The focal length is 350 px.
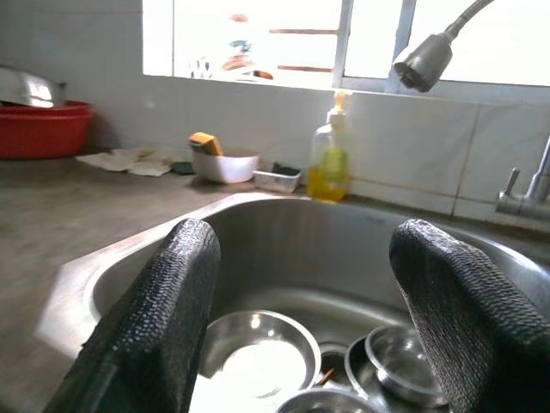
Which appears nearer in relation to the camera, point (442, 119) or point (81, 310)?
point (81, 310)

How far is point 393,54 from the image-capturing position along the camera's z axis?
645 mm

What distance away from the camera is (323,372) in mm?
496

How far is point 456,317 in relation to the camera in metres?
0.07

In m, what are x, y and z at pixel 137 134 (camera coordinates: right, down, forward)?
(-0.343, -0.166, 0.852)

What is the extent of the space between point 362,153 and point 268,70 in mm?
411

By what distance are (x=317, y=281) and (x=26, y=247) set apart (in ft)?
1.48

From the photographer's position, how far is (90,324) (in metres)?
0.24

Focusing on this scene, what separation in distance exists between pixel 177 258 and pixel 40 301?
0.826 feet

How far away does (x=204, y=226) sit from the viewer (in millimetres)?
93

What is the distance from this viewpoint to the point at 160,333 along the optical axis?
57mm

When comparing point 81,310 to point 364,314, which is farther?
point 364,314

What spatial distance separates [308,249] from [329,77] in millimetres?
361

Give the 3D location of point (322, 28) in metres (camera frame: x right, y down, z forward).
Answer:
(0.102, -0.391, 0.785)

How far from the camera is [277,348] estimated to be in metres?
0.50

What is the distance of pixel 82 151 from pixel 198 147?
1.248ft

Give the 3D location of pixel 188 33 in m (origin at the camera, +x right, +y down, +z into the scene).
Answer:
(-0.228, -0.436, 0.894)

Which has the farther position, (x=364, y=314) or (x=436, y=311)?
(x=364, y=314)

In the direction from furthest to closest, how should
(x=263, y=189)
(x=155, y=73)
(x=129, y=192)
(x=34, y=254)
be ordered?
1. (x=155, y=73)
2. (x=263, y=189)
3. (x=129, y=192)
4. (x=34, y=254)

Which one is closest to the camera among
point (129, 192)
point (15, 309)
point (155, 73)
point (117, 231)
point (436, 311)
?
point (436, 311)

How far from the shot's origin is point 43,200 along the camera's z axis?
1.567 ft

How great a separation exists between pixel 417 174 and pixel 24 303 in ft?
1.87

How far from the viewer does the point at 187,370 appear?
71 millimetres
